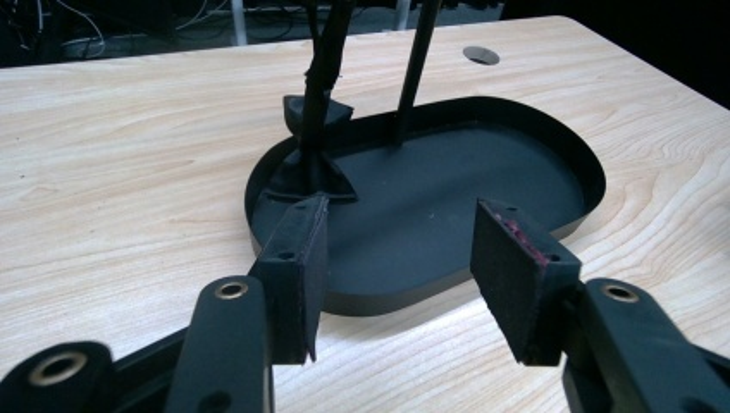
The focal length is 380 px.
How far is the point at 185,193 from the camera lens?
278 mm

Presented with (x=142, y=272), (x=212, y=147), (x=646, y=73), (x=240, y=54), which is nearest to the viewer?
(x=142, y=272)

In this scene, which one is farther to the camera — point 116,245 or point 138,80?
point 138,80

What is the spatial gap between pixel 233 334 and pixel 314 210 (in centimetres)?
4.4

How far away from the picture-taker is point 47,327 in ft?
0.671

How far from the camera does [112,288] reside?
0.735 ft

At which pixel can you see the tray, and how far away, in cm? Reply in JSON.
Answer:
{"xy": [448, 184], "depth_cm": 31.7}

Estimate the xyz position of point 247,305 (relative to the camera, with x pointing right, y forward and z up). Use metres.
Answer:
(-0.020, 0.064, -0.017)

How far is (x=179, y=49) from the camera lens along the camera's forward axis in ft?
5.059

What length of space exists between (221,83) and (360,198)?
0.200 m

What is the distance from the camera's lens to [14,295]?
0.214m

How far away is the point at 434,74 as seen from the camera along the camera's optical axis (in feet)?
1.447

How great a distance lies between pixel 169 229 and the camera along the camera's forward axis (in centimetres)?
25.6

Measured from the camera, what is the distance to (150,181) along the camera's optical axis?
11.06 inches

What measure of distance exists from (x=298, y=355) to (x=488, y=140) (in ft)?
1.090

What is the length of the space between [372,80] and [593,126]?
24.9 centimetres

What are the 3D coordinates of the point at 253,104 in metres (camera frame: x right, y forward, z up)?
(-0.107, 0.358, 0.099)

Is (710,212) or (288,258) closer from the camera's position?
(288,258)
